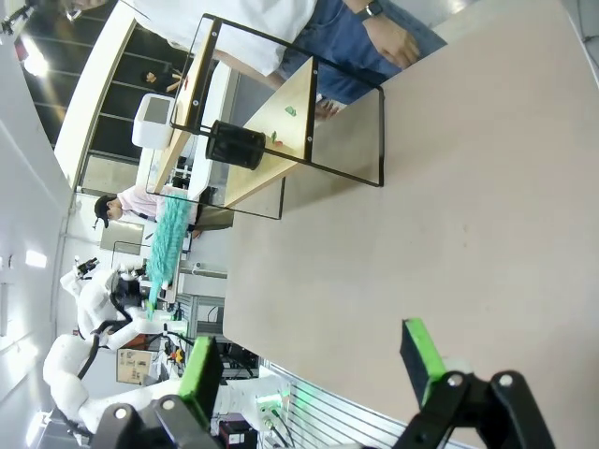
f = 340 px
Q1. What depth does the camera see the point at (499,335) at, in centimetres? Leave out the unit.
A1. 32

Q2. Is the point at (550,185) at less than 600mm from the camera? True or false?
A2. True.

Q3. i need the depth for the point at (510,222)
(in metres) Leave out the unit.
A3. 0.34

